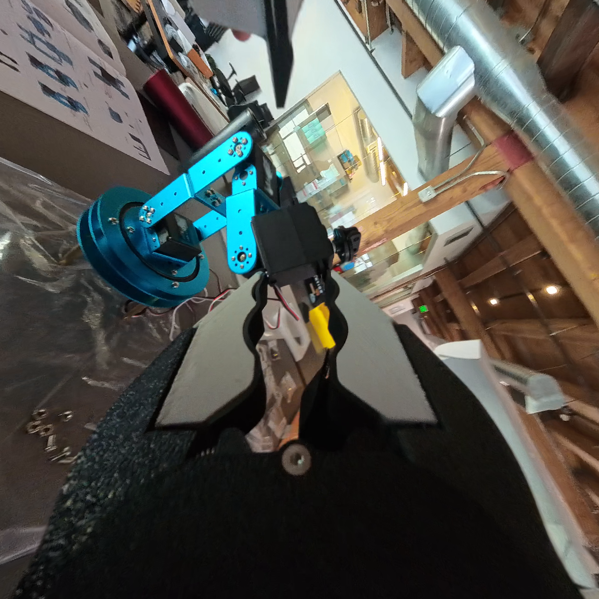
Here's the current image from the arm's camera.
Query: Guess how far the black servo located at <291, 246> is from the lens. Tell me briefly.
Result: Around 139 millimetres.
Query: Report the point-to-point distance between point <326, 332> and the black servo located at <291, 246>. Tell me briefly.
Result: Straight line: 1568 millimetres.
Query: Estimate how far from the lens point <268, 168> is. Tell me briefly.
Result: Looks like 220 millimetres.
